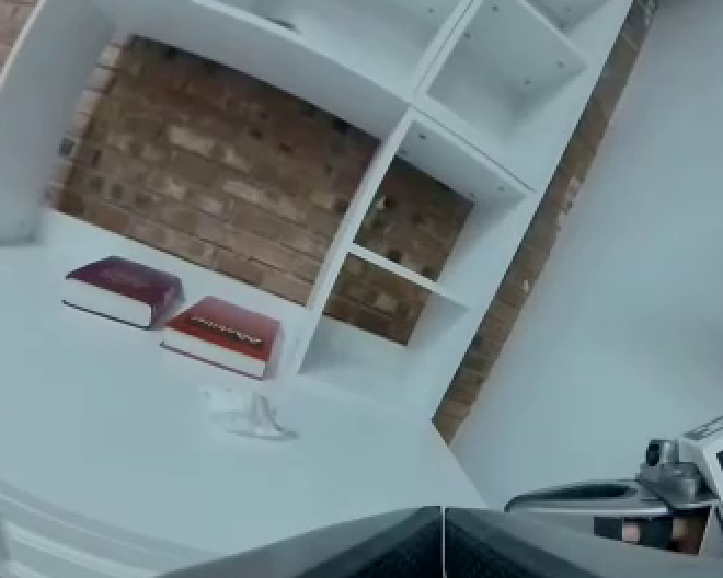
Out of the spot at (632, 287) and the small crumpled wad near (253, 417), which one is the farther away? spot at (632, 287)
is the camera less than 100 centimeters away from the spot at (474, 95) yes
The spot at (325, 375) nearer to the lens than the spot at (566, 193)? yes
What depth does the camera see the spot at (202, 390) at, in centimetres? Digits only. 39.3
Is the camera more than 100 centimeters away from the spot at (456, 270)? no
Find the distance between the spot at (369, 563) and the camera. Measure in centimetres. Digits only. 5.9
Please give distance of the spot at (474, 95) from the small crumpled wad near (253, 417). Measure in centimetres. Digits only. 84.9
